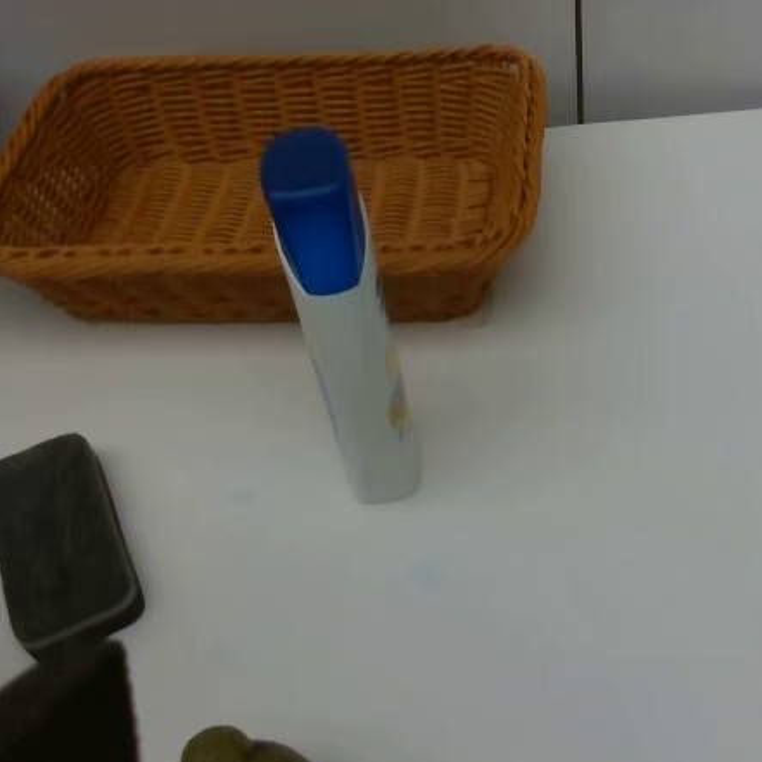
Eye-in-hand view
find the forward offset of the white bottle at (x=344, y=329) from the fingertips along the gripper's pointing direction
26.9 cm.
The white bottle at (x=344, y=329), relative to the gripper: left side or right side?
Left.
